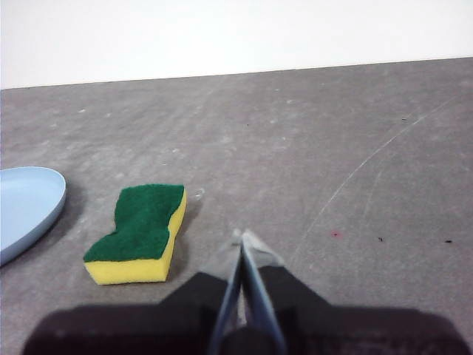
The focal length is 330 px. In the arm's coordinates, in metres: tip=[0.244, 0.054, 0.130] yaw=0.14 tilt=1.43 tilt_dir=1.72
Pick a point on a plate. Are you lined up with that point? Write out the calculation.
Plate: at (29, 207)
Where the gripper would land if lowered vertically: below the image
Offset right in the image: about -0.263 m
Offset up in the image: about 0.228 m
Image right, in the arm's axes = (cos(yaw), sin(yaw)) = (cos(0.14), sin(0.14)) = (0.990, 0.140)
Image up, in the arm's axes = (-sin(yaw), cos(yaw)) = (-0.140, 0.990)
Move = offset right * image right + offset up * image up = -0.263 * (0.990, 0.140) + 0.228 * (-0.140, 0.990) = (-0.292, 0.189) m
Goal = tip + move = (0.244, 0.054) + (-0.292, 0.189) = (-0.048, 0.243) m
Length of the move = sqrt((-0.292)^2 + 0.189^2) = 0.348 m
Lined up (within 0.02 m)? 0.348 >= 0.02, so no
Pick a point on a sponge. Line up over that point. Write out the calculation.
Sponge: at (140, 230)
Where the gripper would land if lowered vertically: below the image
Offset right in the image: about -0.097 m
Offset up in the image: about 0.131 m
Image right, in the arm's axes = (cos(yaw), sin(yaw)) = (cos(0.14), sin(0.14)) = (0.990, 0.140)
Image up, in the arm's axes = (-sin(yaw), cos(yaw)) = (-0.140, 0.990)
Move = offset right * image right + offset up * image up = -0.097 * (0.990, 0.140) + 0.131 * (-0.140, 0.990) = (-0.114, 0.116) m
Goal = tip + move = (0.244, 0.054) + (-0.114, 0.116) = (0.130, 0.170) m
Length of the move = sqrt((-0.114)^2 + 0.116^2) = 0.163 m
Lined up to begin with (within 0.02 m)? 0.163 >= 0.02, so no
